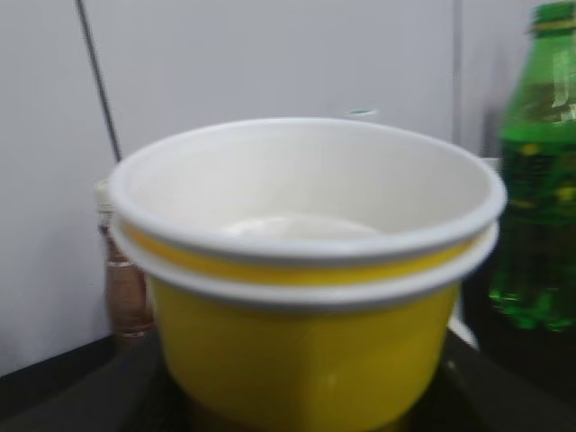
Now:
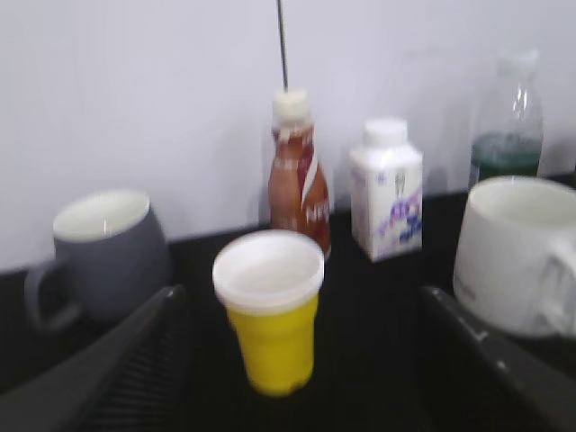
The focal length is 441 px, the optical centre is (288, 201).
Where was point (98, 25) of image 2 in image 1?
out of view
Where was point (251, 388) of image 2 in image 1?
out of view
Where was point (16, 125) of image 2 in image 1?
out of view
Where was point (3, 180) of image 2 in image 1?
out of view
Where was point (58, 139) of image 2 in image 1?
out of view
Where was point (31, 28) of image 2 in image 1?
out of view
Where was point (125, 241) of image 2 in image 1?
out of view
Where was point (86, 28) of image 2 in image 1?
out of view
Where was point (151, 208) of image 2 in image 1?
out of view
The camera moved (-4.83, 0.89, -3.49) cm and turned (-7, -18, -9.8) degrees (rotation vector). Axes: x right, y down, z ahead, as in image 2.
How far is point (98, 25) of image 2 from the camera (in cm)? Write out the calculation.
In image 1: out of view, so can't triangulate
Depth by eye ~ 38.0 cm
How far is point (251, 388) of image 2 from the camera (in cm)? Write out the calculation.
In image 1: out of view, so can't triangulate
Depth by eye ~ 29.5 cm
